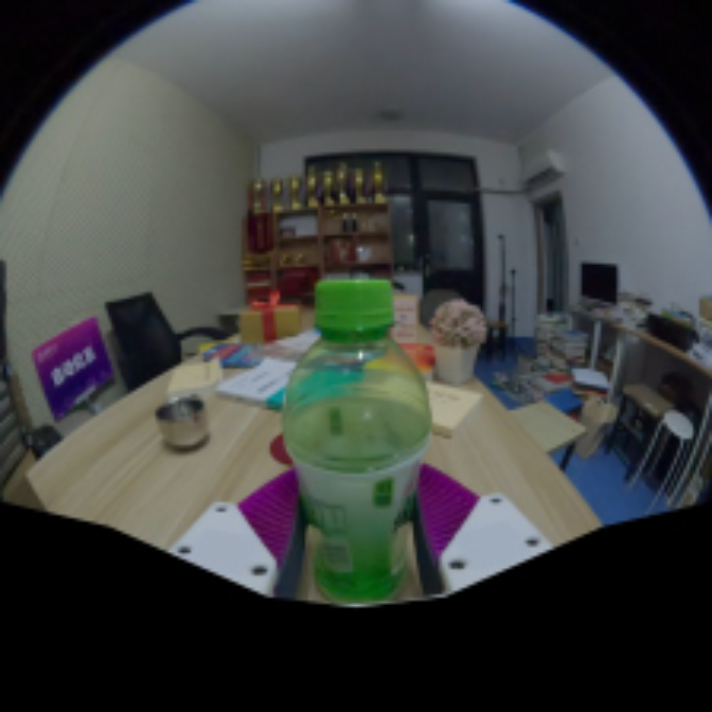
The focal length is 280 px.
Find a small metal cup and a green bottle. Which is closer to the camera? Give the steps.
Small metal cup: at (182, 421), depth ≈ 30.8 cm
Green bottle: at (357, 408), depth ≈ 8.9 cm
Comparison: 8.9 < 30.8
Closer: green bottle
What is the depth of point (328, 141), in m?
2.88
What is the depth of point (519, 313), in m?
3.40
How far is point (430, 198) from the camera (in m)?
3.10
